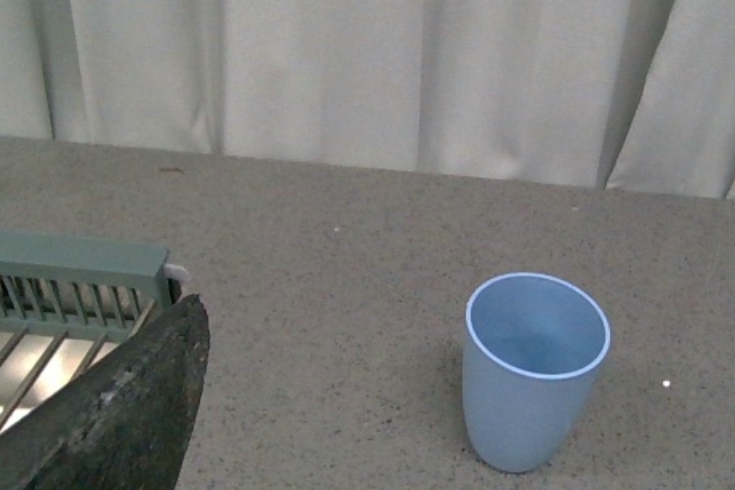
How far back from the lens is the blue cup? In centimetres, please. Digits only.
39.5
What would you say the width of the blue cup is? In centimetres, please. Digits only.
7.2
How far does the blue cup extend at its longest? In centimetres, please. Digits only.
11.1
